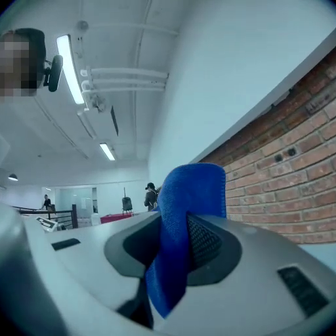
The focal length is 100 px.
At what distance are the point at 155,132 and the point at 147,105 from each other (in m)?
0.68

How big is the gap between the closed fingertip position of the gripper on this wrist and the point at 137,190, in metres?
4.62

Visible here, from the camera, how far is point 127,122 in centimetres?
260.9

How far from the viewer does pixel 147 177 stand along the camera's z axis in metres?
4.67

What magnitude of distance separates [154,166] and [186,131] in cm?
202.4

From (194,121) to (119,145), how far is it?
3.53 metres

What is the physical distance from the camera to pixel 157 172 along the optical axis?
2431 millimetres

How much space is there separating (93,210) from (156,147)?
13.622ft

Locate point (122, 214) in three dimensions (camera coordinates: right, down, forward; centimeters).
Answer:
(-175.3, 177.3, 347.1)

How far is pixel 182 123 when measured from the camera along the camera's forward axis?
3.158ft

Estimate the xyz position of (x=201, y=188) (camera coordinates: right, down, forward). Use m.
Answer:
(0.037, 0.023, 0.107)

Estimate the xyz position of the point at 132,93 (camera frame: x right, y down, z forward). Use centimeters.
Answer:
(-82.1, -163.6, 184.4)

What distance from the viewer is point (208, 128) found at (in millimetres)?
613

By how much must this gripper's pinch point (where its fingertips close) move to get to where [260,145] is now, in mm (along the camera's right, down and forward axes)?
(495, -164, 294)

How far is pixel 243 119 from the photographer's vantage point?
1.244 feet

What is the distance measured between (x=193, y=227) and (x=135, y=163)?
4.91 metres

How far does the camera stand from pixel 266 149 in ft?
1.23

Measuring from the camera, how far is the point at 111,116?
1.77 metres

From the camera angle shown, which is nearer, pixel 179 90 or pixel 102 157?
pixel 179 90

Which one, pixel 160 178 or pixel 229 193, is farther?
pixel 160 178

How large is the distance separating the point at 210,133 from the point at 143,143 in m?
3.25

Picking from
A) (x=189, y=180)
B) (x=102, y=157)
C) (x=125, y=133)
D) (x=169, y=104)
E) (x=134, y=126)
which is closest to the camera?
(x=189, y=180)

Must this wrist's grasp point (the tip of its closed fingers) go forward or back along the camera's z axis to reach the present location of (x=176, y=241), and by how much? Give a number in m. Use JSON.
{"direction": "back", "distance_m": 0.019}

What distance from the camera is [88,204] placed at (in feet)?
12.29

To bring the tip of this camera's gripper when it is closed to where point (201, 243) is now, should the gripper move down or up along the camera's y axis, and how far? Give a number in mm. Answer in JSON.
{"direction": "down", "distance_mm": 19}

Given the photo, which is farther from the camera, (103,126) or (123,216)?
(123,216)

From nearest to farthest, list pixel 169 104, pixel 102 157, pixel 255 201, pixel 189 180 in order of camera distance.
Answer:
pixel 189 180 → pixel 255 201 → pixel 169 104 → pixel 102 157
